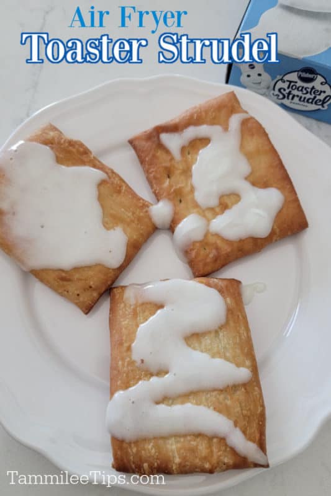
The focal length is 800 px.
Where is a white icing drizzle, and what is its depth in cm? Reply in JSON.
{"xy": [180, 369], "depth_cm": 45.6}
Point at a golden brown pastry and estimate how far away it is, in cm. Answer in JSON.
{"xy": [218, 400], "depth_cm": 45.3}
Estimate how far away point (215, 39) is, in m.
0.55
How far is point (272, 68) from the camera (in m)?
0.50
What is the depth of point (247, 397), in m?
0.46
